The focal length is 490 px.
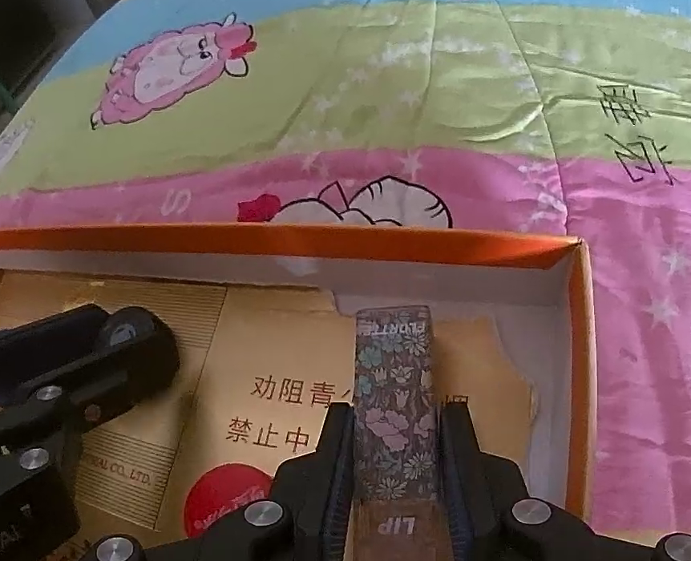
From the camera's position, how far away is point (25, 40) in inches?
76.90

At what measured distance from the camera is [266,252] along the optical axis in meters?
0.15

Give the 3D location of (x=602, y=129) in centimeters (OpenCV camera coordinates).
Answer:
(10.1, -6.1, 17.2)

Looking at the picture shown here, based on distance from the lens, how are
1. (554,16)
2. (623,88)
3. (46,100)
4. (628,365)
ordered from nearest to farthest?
(628,365), (623,88), (554,16), (46,100)

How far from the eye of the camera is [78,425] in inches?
4.21

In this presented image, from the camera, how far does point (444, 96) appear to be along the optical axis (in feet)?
0.65

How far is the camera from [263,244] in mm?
144

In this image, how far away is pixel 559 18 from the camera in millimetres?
217

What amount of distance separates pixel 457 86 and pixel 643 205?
96mm

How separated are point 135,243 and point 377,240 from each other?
0.283ft

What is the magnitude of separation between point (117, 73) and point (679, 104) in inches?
13.29

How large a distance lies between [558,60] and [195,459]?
220 millimetres

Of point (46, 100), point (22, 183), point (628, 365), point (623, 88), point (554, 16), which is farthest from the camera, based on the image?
point (46, 100)

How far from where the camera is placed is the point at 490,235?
0.12m

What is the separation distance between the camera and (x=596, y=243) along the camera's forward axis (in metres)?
0.15

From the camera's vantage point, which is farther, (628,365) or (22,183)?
(22,183)

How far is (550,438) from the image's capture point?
0.11 meters

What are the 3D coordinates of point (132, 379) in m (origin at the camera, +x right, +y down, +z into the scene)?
(-0.068, 0.031, 0.145)

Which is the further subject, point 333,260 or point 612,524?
point 333,260

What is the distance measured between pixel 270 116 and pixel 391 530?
0.595 feet

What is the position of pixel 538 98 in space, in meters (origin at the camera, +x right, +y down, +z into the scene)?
(0.079, -0.077, 0.187)

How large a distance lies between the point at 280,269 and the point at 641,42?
0.21m

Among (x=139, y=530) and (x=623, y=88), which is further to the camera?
(x=623, y=88)
